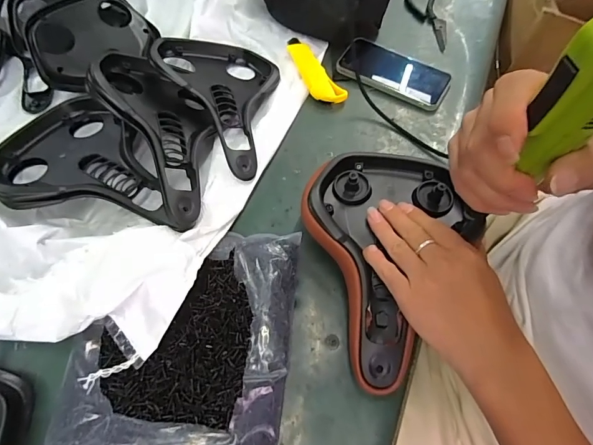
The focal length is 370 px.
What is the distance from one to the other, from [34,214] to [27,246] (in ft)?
0.194

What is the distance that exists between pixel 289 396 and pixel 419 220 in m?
0.223

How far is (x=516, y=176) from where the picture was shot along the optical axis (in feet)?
0.799

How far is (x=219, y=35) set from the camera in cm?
57.5

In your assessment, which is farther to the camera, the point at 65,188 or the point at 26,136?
the point at 26,136

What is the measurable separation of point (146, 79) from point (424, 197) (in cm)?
38.6

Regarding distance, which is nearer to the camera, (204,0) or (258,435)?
(258,435)

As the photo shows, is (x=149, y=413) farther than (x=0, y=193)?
No

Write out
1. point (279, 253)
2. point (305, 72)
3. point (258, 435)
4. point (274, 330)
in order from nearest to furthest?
point (258, 435) < point (274, 330) < point (279, 253) < point (305, 72)

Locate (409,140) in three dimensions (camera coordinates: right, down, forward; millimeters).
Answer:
(155, -111, 500)

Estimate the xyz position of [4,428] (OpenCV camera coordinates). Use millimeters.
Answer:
(-271, 191, 342)

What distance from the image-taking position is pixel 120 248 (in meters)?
0.371

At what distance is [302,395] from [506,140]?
29.3 centimetres

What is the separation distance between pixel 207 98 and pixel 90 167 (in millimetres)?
165

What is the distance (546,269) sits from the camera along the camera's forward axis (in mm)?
375

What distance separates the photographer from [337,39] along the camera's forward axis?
588 mm

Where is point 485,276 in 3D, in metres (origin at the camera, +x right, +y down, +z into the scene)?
(0.167, 0.047, 0.325)

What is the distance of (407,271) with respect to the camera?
0.345m

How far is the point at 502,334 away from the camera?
1.009 feet

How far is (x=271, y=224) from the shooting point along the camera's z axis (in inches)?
17.91

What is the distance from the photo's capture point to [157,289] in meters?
0.338

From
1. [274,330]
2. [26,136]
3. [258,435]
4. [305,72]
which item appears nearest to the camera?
[258,435]

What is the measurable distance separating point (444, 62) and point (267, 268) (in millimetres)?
429
